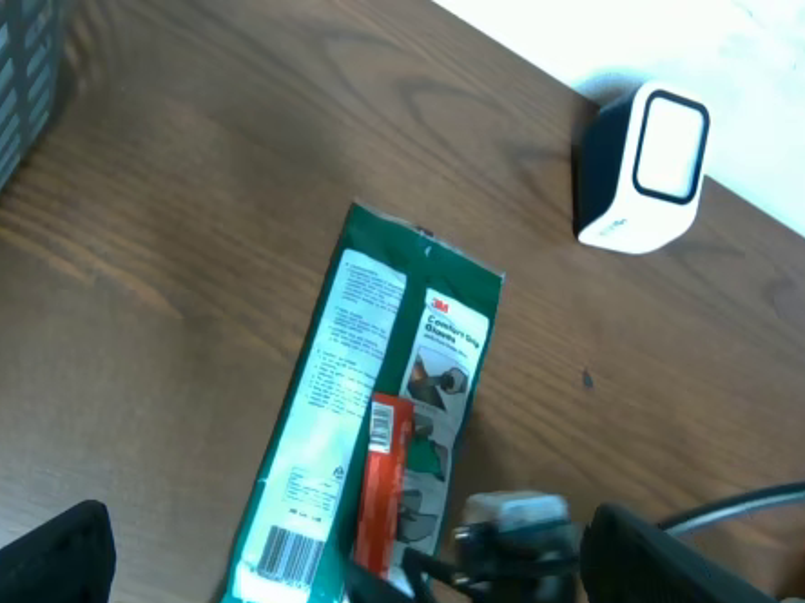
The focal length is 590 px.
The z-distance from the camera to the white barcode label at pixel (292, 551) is 37 cm.
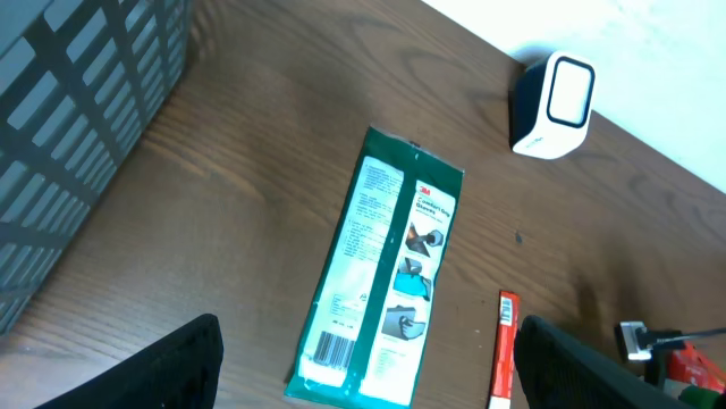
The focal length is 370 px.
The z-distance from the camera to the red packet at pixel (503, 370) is 44 cm.
